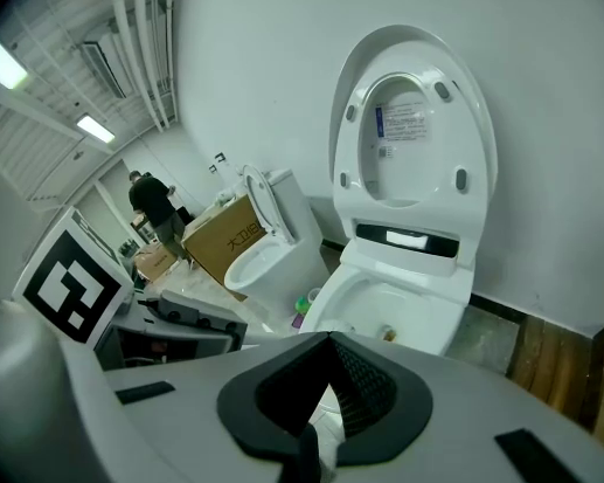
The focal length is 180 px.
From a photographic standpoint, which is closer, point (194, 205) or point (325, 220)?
point (325, 220)

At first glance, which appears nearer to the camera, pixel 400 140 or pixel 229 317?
pixel 229 317

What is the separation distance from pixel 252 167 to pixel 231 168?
1.77m

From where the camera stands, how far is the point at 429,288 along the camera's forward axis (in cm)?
36.6

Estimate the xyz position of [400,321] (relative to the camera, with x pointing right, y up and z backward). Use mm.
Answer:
(337, -281, -524)

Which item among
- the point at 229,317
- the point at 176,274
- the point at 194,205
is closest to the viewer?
the point at 229,317

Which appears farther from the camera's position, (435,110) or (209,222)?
(209,222)

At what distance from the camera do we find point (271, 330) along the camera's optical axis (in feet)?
3.40

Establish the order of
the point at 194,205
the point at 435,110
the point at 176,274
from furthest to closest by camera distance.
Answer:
1. the point at 194,205
2. the point at 176,274
3. the point at 435,110

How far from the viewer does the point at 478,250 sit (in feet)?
1.42

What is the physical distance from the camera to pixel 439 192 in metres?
0.28

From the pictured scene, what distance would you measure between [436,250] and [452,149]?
0.763 ft

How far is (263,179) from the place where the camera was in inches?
29.71

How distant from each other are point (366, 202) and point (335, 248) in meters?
0.90

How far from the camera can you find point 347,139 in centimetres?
43.1

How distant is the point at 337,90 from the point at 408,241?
0.45 m

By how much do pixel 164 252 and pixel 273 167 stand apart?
3.59 meters

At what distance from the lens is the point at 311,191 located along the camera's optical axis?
1.08 metres

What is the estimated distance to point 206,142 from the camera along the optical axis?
2542 mm

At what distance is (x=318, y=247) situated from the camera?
97.9 centimetres

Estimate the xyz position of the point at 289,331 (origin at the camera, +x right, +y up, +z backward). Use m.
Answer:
(-0.085, -0.524, -0.970)

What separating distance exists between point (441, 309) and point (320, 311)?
33.3 centimetres

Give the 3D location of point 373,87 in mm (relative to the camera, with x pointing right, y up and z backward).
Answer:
(158, 377, -326)
